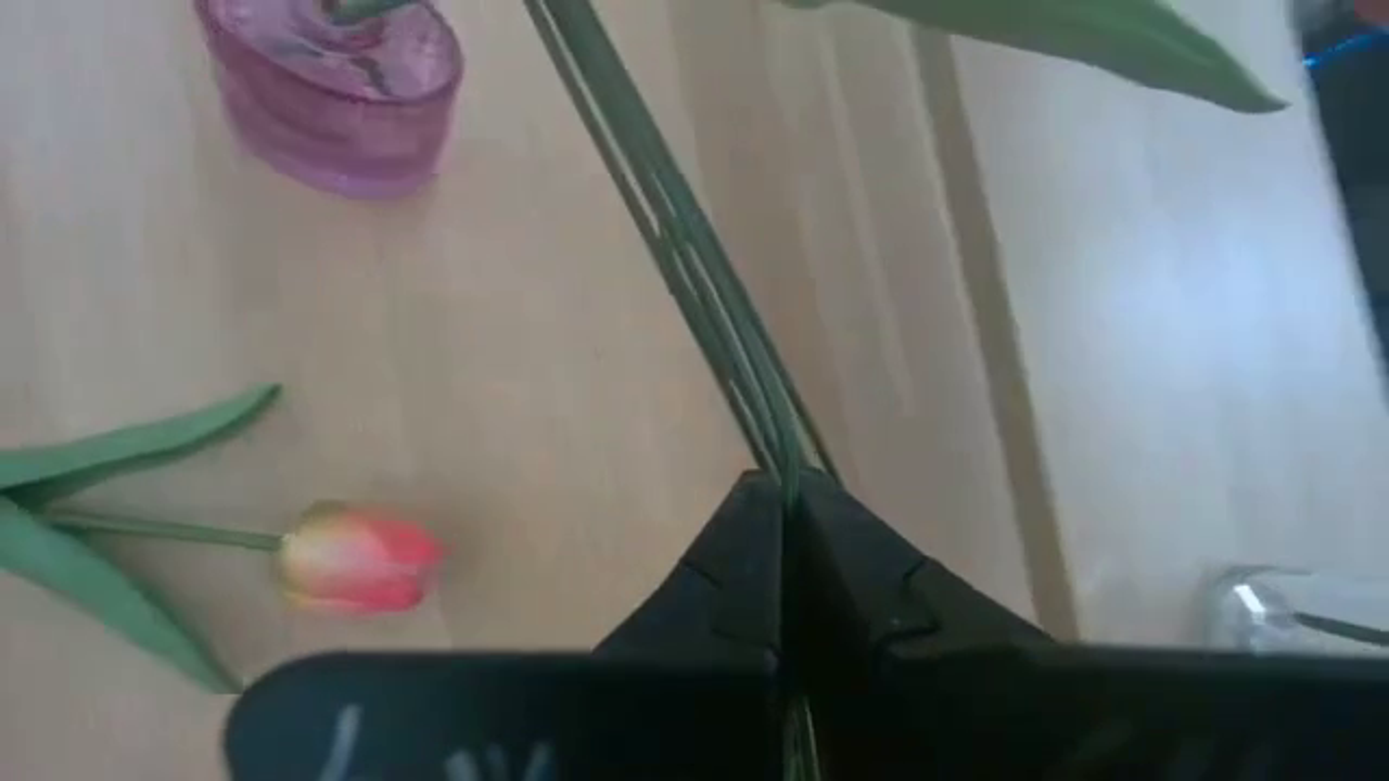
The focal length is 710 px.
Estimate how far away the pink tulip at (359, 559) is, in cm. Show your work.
Physical span: about 3.0 cm
Edges: (352, 613), (366, 507)
Span in the image = sqrt((366 - 352)^2 + (613 - 507)^2) = 107 px
Depth = focal length * physical span / span in the image = 710 * 3.0 / 107 = 19.9 cm
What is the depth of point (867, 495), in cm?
33.0
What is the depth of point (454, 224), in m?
0.259
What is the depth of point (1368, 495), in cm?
24.6
